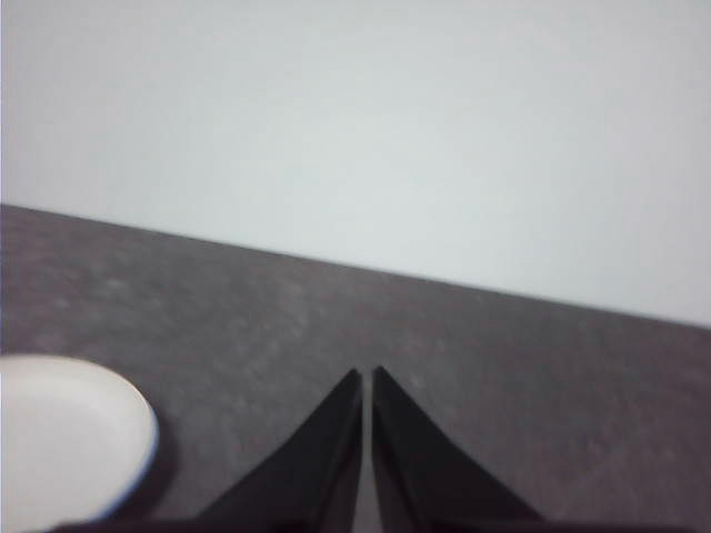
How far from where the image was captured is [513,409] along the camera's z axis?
19.04 inches

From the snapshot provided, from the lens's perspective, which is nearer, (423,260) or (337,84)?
(337,84)

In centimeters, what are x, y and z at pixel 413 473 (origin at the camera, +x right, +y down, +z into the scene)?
(0.8, 3.2, 7.7)

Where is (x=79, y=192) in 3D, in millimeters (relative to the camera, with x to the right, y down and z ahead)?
(-477, -121, 843)

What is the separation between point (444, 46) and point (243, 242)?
1.379ft

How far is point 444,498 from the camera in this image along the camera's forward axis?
0.232ft

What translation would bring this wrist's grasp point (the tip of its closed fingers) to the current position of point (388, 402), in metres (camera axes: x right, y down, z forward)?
(0.004, -0.002, -0.022)

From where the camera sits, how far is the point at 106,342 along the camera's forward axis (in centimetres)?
52.1

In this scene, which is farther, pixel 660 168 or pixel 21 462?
pixel 660 168

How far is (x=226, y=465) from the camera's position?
380 millimetres

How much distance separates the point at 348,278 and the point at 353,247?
0.199 feet

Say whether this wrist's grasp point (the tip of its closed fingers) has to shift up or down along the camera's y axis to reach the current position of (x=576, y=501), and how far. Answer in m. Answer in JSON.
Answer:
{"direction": "down", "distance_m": 0.151}

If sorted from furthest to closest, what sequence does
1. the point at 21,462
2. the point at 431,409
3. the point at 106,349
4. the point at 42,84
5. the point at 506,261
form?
the point at 42,84 > the point at 506,261 > the point at 106,349 > the point at 431,409 > the point at 21,462

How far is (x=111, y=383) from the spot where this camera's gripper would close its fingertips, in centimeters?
36.3

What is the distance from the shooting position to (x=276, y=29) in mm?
680

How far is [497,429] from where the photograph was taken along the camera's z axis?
17.88 inches

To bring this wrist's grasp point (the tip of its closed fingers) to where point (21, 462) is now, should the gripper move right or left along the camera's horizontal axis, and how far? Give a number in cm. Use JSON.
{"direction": "left", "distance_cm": 24.3}

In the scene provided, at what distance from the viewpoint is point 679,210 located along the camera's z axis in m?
0.65

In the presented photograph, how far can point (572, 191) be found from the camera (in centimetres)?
67.3

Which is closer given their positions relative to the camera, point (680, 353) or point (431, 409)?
point (431, 409)

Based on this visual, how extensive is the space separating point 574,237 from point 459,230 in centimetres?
15.7

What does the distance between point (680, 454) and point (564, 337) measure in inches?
8.03

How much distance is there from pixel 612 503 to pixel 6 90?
0.99 m

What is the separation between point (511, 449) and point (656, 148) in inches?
17.27

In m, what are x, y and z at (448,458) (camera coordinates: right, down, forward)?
(0.014, 0.031, 0.081)

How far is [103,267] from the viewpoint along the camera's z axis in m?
0.69

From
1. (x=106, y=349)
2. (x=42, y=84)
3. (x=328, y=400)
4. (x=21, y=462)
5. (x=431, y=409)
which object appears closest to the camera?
(x=328, y=400)
